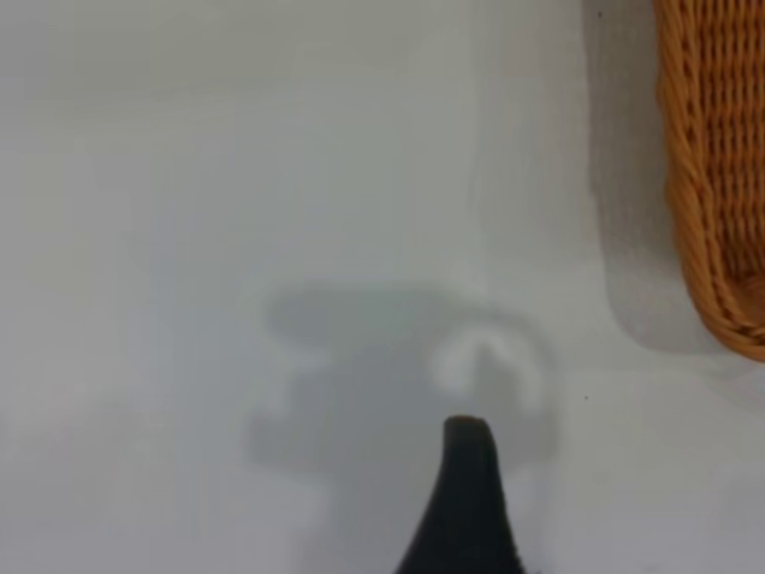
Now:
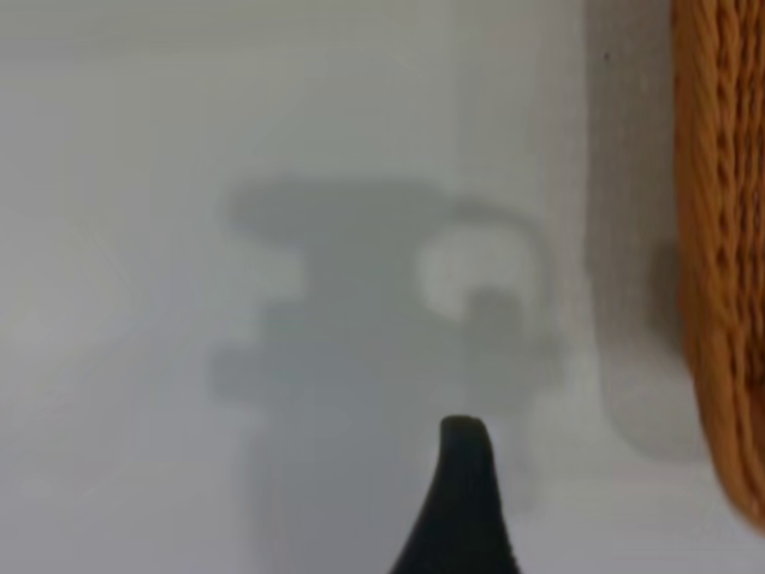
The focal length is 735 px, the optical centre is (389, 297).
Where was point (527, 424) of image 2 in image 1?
[543, 323]
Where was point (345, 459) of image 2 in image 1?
[387, 354]
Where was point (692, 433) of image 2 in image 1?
[689, 330]
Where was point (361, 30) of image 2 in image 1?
out of view
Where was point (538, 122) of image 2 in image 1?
[545, 68]
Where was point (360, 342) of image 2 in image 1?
[398, 254]
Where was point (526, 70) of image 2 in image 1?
[533, 27]
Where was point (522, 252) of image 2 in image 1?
[535, 176]
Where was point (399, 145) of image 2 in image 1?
[429, 90]
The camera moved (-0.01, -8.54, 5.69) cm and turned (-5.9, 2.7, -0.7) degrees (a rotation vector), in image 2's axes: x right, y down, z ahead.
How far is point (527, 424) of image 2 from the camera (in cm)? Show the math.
In image 1: (543, 323)
Lens distortion: small
Without the rotation = (543, 323) rotated by (5.9, -2.7, 0.7) degrees = (507, 249)
Disparity in y = 249 - 424 = -175 px
Pixels from centre = 249 - 297 = -48 px
Depth = (focal length * move down - pixels from centre * move ahead) / disparity = (735 * (-8.54) - (-48) * 5.69) / (-175) = (-6276.9 - (-273.12)) / (-175) = -6003.78 / (-175) = 34.3 cm
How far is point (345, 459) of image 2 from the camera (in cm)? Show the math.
In image 1: (387, 354)
Lens distortion: small
Without the rotation = (387, 354) rotated by (5.9, -2.7, 0.7) degrees = (352, 278)
Disparity in y = 278 - 459 = -181 px
Pixels from centre = 278 - 297 = -19 px
Depth = (focal length * move down - pixels from centre * move ahead) / disparity = (735 * (-8.54) - (-19) * 5.69) / (-181) = (-6276.9 - (-108.11)) / (-181) = -6168.79 / (-181) = 34.1 cm
